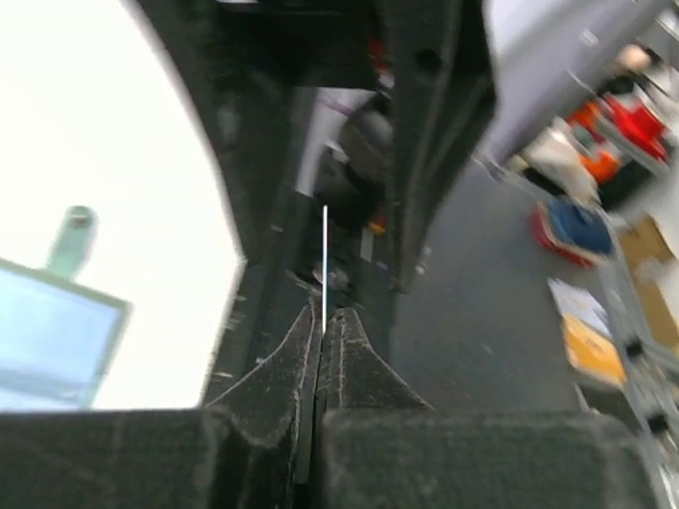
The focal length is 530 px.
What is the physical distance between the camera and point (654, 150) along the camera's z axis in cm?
129.3

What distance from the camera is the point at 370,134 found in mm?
459

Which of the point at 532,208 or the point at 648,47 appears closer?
the point at 648,47

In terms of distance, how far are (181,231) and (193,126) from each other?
13.8cm

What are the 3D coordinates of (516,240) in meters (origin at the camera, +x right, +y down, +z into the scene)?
(0.250, -0.020, 0.732)

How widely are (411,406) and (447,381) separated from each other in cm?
45.1

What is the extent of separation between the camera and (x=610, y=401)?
2.040 feet

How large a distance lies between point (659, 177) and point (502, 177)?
97.90 inches

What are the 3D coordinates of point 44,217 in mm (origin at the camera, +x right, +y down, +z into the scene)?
(-218, -27, 394)

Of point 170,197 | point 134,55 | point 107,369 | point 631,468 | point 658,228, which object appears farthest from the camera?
point 658,228

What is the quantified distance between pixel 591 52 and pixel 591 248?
27.0 centimetres

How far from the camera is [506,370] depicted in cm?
56.0

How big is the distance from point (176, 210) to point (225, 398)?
0.398 meters

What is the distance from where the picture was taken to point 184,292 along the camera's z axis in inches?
16.46

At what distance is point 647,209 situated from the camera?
278.6cm

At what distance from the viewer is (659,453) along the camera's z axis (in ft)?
2.021

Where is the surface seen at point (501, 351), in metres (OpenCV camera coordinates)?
(0.180, 0.107, 0.573)

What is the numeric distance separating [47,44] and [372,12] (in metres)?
0.452

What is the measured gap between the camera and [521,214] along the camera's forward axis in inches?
30.92

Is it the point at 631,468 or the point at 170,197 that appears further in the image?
the point at 170,197

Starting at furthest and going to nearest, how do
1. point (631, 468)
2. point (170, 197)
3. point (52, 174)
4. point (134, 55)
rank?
point (134, 55) > point (170, 197) > point (52, 174) > point (631, 468)

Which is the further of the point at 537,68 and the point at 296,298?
the point at 537,68

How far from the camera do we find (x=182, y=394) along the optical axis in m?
0.370
